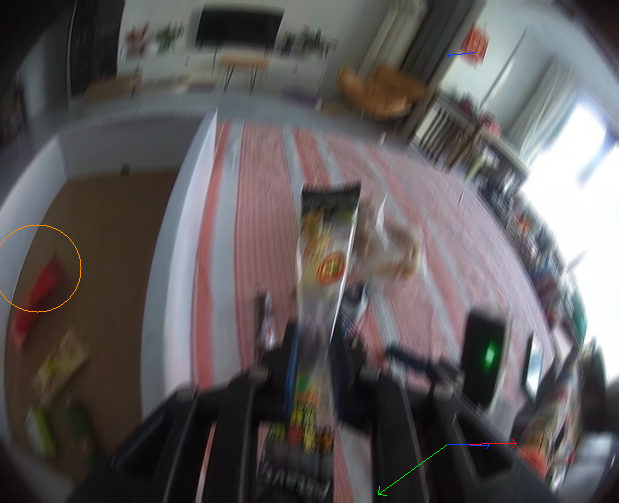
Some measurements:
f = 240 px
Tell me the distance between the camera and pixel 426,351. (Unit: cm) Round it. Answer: About 27 cm.
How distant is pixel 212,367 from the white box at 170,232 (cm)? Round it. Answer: About 13 cm.
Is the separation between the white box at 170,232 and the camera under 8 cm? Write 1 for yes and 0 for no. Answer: 0
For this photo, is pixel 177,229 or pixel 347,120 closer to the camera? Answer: Pixel 177,229.
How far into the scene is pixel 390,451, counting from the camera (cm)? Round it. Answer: About 4 cm.
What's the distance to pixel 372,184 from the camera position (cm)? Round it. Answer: About 44 cm.
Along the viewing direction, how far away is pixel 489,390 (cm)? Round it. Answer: About 10 cm.
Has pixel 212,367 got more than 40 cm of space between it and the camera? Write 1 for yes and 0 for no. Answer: 0
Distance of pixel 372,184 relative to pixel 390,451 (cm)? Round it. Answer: About 46 cm.
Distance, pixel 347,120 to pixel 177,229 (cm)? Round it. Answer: About 222 cm.
